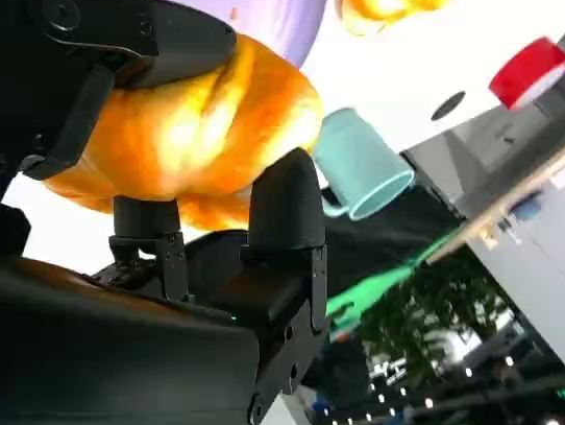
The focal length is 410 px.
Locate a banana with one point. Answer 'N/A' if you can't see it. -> N/A
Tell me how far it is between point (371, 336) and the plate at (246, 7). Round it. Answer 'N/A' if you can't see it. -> 4.4 metres
